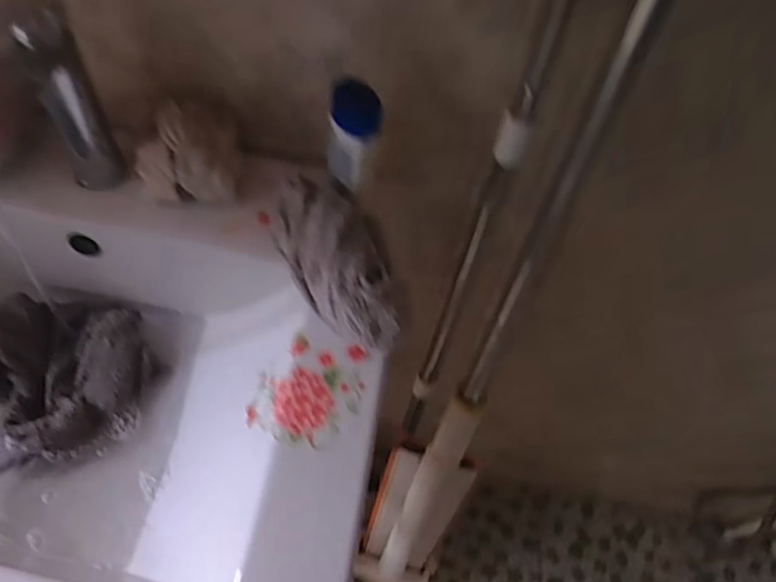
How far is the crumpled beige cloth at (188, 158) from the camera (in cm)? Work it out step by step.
Edges: (134, 153), (242, 153)
Actual size ≈ 9.6 cm
Size in the image = 242 − 134 = 108 px
Focal length ≈ 570 px
Depth = focal length × actual size ÷ size in the image = 570 × 9.6 ÷ 108 = 50.7 cm
